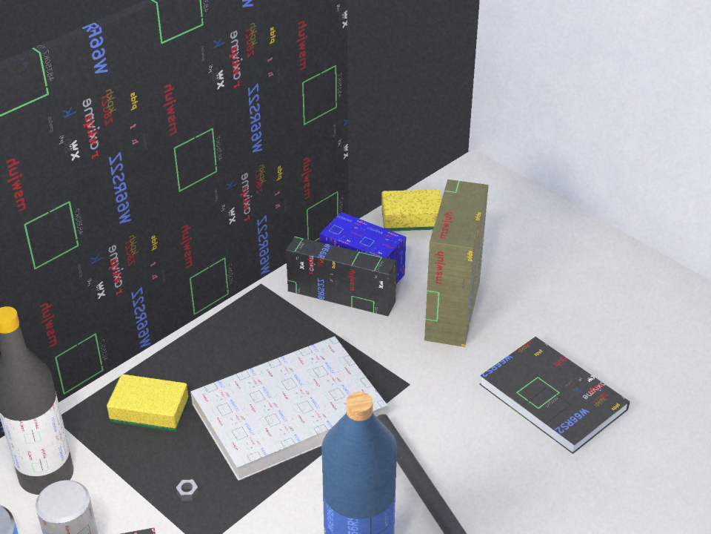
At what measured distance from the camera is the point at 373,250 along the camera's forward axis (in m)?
1.900

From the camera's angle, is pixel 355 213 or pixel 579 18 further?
pixel 355 213

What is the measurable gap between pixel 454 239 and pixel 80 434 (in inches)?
23.83

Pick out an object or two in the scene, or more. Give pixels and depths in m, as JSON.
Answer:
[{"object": "book", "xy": [281, 406], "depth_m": 1.722}, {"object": "nut", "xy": [185, 486], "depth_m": 1.640}]

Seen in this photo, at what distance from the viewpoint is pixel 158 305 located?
7.827 ft

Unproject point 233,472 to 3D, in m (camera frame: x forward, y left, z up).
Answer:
(1.665, 0.169, -0.285)

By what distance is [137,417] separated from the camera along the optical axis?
1.718 meters

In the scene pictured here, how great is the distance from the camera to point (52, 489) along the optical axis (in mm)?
1492

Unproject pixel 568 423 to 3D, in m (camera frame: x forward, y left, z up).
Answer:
(1.711, -0.303, -0.222)

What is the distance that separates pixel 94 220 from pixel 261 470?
2.272 feet

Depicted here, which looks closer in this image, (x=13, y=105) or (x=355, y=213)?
(x=13, y=105)

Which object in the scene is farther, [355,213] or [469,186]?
[355,213]

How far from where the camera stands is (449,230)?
5.751ft

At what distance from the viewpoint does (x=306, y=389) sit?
1747 mm

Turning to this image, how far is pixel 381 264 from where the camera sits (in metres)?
1.865

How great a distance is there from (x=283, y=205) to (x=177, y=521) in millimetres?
1031

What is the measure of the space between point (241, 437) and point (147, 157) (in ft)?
2.274

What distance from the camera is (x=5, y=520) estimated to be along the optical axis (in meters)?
1.564
